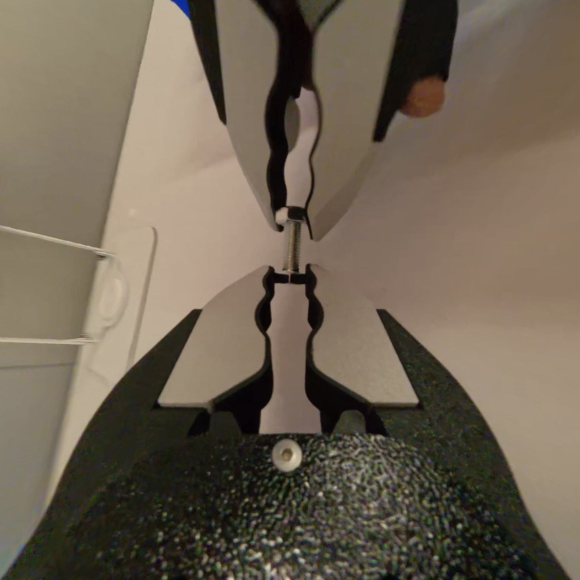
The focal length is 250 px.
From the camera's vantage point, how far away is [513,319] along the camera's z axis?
0.400ft

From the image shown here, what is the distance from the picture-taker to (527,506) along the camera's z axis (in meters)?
0.11

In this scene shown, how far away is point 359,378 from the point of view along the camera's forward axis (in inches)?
2.77

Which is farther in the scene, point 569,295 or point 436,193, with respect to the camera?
point 436,193

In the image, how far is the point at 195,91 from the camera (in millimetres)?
360

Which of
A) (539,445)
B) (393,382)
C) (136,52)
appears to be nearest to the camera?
(393,382)

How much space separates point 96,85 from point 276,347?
2.008ft

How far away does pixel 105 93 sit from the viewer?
46.9 centimetres

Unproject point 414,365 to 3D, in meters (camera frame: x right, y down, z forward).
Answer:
(0.037, 0.023, 0.074)

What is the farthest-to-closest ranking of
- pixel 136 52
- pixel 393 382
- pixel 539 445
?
pixel 136 52 → pixel 539 445 → pixel 393 382

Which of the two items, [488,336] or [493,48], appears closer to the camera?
[488,336]

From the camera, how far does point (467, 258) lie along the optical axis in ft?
0.45

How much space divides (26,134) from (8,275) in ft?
0.73

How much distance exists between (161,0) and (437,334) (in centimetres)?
82.4

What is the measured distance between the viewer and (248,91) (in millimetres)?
99

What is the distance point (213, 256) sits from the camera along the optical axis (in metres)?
0.27

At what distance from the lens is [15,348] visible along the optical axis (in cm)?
37.2

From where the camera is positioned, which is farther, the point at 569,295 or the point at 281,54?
the point at 569,295

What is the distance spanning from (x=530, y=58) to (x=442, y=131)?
51mm

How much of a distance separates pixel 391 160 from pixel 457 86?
56 mm

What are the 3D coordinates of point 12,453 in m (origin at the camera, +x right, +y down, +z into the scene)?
(-0.416, 0.246, 0.368)

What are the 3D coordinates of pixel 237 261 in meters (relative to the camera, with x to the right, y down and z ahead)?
(-0.052, -0.028, 0.243)

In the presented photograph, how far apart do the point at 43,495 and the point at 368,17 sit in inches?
26.31
